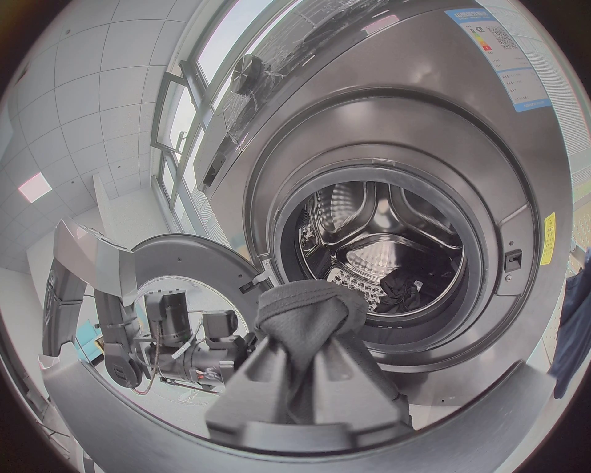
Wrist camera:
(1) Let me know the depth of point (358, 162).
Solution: 14.5cm, roughly.
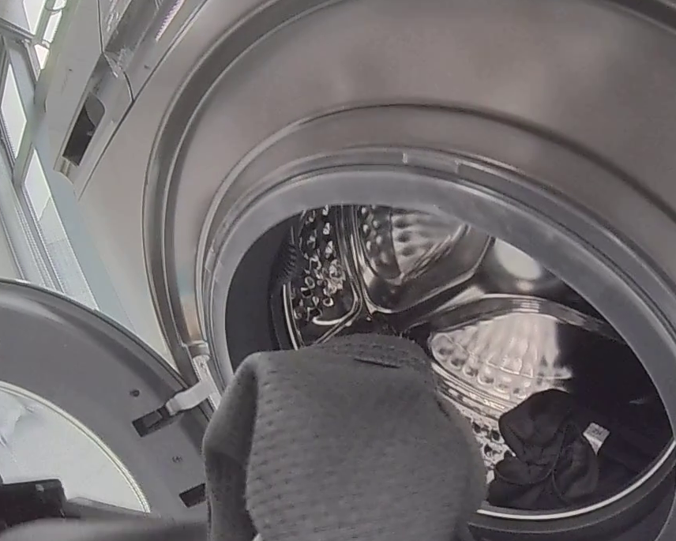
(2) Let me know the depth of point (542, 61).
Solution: 10.6cm, roughly.
